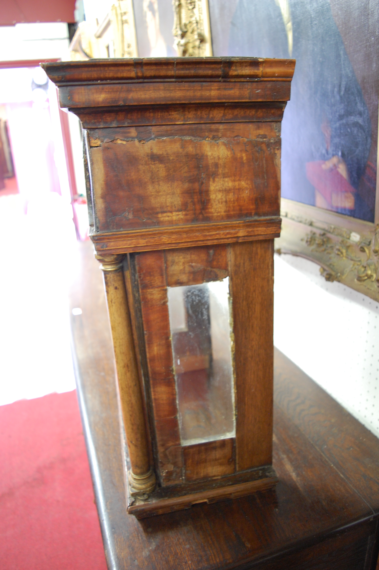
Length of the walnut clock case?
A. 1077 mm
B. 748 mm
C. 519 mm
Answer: C
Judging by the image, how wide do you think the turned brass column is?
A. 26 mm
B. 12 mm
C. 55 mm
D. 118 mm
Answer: A
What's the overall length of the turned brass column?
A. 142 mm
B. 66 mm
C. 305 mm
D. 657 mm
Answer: C
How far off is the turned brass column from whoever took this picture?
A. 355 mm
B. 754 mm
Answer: B
